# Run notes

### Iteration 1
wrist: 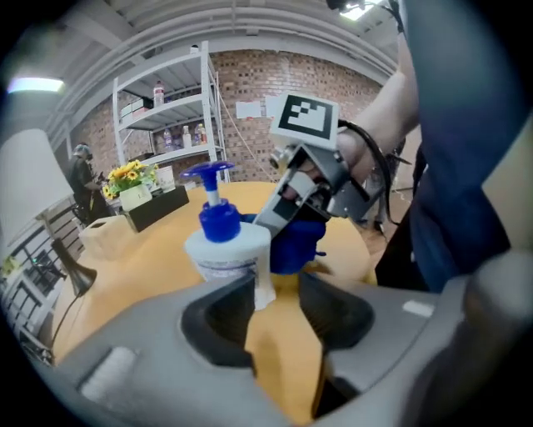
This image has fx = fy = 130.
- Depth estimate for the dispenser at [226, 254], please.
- about 8.1 cm
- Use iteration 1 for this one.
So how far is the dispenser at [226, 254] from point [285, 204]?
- about 6.9 cm
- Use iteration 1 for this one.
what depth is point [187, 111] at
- about 90.2 cm

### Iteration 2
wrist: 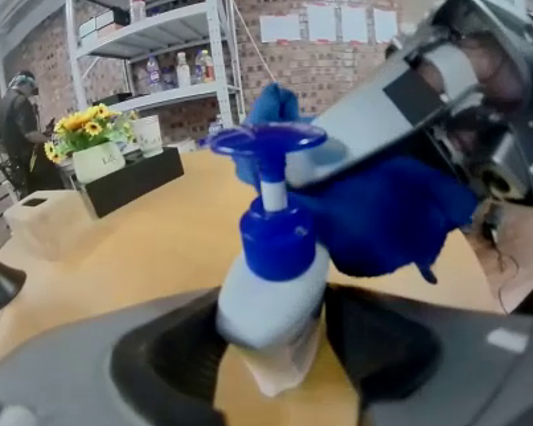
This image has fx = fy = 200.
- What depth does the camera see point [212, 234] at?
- about 29.5 cm

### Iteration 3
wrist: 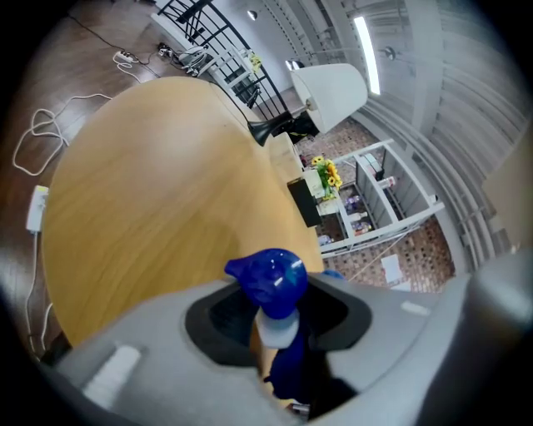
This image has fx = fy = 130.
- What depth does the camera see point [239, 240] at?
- about 16.9 cm
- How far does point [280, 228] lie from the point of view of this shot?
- about 31.2 cm
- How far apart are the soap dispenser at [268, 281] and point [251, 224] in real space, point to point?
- about 14.0 cm

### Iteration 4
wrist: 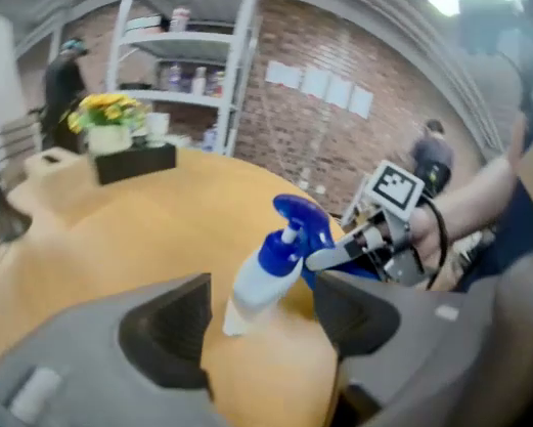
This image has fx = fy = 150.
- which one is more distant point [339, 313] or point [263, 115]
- point [263, 115]
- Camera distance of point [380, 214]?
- about 17.3 cm
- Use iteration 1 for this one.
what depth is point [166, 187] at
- about 41.4 cm
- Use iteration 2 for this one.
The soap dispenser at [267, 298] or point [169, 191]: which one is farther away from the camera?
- point [169, 191]
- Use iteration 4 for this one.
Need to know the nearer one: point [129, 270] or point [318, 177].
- point [129, 270]
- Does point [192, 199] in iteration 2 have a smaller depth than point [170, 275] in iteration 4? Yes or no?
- no
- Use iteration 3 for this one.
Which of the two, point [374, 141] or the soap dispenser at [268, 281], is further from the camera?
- point [374, 141]
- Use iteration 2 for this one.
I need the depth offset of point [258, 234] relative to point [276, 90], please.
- about -2.7 cm
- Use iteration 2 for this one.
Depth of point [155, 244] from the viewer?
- about 28.5 cm
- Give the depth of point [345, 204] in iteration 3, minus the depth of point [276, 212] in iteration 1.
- 105.9 cm
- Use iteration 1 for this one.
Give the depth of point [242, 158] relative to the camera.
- about 149.5 cm
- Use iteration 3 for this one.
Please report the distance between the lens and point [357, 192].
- about 162.8 cm
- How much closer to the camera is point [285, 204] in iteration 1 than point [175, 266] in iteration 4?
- 8.6 cm
